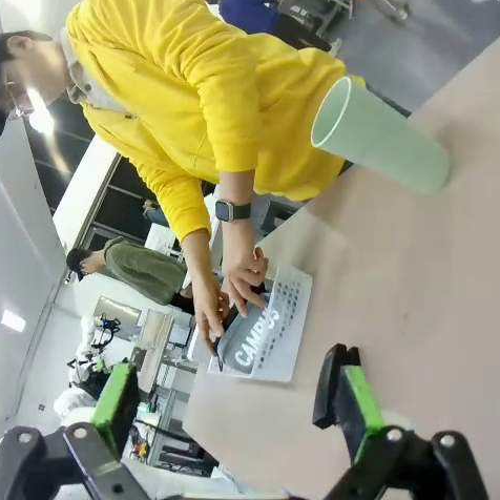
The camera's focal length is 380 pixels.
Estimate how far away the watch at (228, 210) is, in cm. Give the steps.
Actual span ≈ 6.2 cm
Edges: (215, 210), (250, 210)
Apparent span = 250 - 215 = 35 px
Depth = focal length * actual span / apparent span = 380 * 6.2 / 35 = 67.3 cm
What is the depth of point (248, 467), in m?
0.613
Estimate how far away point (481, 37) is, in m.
1.283
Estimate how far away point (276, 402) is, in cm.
61.7
